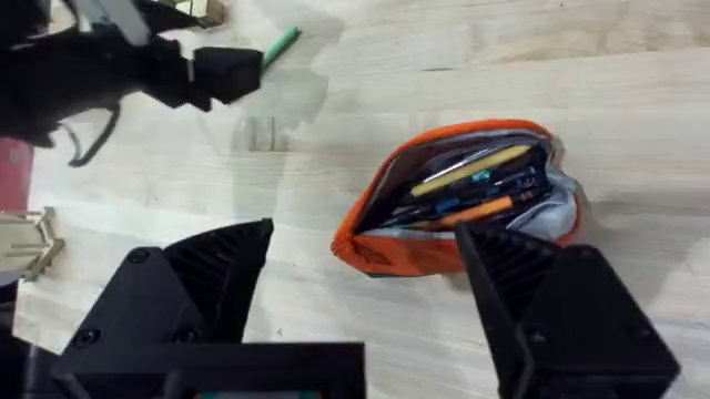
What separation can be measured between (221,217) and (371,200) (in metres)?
0.28

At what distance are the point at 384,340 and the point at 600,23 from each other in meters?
0.37

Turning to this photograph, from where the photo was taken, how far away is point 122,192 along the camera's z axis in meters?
0.65

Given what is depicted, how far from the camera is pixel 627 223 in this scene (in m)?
0.34

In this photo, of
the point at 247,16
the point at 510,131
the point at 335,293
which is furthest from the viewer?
the point at 247,16

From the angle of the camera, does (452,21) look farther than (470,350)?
Yes

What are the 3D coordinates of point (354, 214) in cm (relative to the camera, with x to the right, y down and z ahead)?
(-0.5, 1.8, 35.2)

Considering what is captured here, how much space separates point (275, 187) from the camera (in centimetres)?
51.4

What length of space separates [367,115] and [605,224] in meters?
0.26

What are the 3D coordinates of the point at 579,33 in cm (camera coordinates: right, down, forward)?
(20.0, -14.6, 36.9)

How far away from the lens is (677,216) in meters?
0.33

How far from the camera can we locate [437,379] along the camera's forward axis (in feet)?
1.34

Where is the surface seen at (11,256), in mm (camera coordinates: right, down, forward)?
(-583, 105, 677)

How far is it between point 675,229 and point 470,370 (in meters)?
0.21

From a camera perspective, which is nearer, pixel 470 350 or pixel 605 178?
pixel 605 178

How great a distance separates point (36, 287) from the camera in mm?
746

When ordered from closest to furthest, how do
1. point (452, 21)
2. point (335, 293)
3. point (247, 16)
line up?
point (452, 21) → point (335, 293) → point (247, 16)

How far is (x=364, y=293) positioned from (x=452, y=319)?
9.9 cm

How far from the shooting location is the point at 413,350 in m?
0.42

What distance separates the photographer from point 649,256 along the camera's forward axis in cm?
33.5

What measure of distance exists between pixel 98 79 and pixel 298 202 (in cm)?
24.0

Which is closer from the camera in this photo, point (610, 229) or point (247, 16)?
point (610, 229)

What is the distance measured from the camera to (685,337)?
321mm
